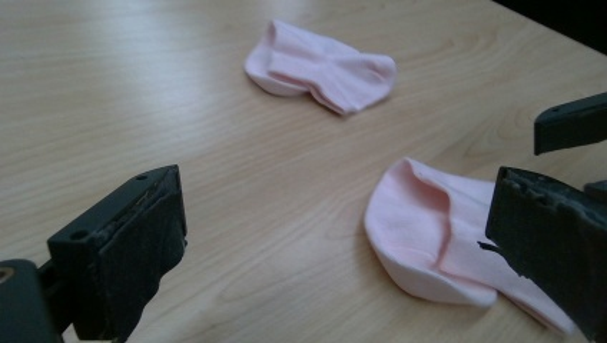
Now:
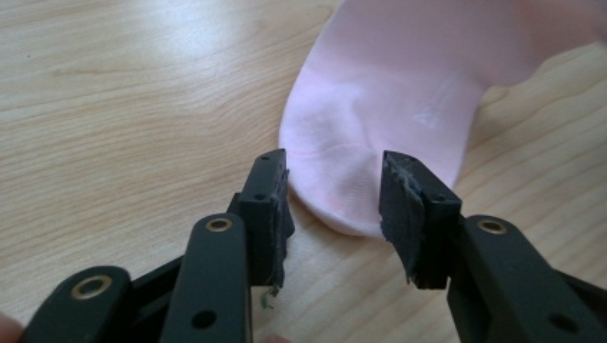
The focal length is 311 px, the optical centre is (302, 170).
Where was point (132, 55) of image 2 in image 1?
[159, 34]
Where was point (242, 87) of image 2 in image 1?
[220, 50]
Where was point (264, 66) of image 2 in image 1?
[232, 42]
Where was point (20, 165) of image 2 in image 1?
[109, 71]
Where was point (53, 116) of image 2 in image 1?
[121, 55]
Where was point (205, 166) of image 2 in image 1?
[201, 76]
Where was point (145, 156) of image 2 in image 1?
[170, 71]
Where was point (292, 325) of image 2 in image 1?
[243, 126]
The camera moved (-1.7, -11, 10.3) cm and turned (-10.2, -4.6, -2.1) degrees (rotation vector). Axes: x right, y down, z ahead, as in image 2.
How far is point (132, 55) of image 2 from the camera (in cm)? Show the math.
Same point in image 1: (159, 34)
Lens distortion: small
Without the rotation = (159, 34) rotated by (10.2, 4.6, 2.1) degrees = (182, -37)
Parallax in y = -37 - 55 = -92 px
Pixels from centre = -37 - 170 = -207 px
Depth = (focal length * move down - pixels from centre * move ahead) / parallax = (311 * (-11) - (-207) * 10.3) / (-92) = (-3421 - (-2132.1)) / (-92) = -1288.9 / (-92) = 14.0 cm
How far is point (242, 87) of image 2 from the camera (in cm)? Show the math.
Same point in image 1: (220, 50)
Lens distortion: small
Without the rotation = (220, 50) rotated by (10.2, 4.6, 2.1) degrees = (246, -19)
Parallax in y = -19 - 87 = -106 px
Pixels from centre = -19 - 170 = -189 px
Depth = (focal length * move down - pixels from centre * move ahead) / parallax = (311 * (-11) - (-189) * 10.3) / (-106) = (-3421 - (-1946.7)) / (-106) = -1474.3 / (-106) = 13.9 cm
